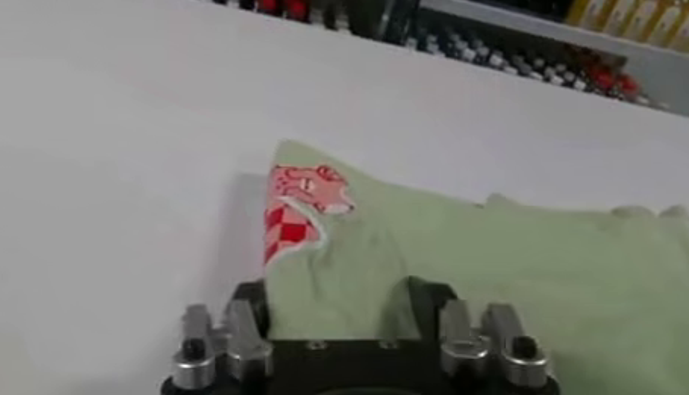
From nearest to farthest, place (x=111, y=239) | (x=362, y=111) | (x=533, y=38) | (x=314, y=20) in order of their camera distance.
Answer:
(x=111, y=239) → (x=362, y=111) → (x=314, y=20) → (x=533, y=38)

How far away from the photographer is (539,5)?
131.8cm

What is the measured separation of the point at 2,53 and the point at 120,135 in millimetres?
125

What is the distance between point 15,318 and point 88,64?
9.02 inches

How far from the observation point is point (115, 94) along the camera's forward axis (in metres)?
0.34

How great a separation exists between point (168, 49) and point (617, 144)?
45.3cm

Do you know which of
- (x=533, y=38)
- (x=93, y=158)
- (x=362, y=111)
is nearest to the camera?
(x=93, y=158)

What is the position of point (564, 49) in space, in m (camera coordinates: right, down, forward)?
(0.690, -0.469, 1.599)

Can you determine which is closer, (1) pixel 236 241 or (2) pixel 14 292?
(2) pixel 14 292

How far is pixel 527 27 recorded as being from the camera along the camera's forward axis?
130.6cm

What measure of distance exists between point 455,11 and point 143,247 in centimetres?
119.4

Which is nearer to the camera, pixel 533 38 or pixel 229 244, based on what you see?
pixel 229 244

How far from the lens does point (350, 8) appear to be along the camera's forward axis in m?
1.42

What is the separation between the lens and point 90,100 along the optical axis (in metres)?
0.32

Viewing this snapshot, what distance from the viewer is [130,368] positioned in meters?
0.19

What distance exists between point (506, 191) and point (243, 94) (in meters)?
0.22

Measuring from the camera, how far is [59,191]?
25.1 cm

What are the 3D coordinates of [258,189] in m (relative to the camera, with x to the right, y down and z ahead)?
(-0.053, -0.005, 0.302)

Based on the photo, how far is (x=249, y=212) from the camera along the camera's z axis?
0.28m

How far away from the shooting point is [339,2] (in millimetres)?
1443

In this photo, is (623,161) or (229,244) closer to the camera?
(229,244)

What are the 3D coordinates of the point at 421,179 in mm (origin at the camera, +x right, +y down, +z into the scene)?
(55, -13, 366)

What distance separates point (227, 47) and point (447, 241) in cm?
28.3
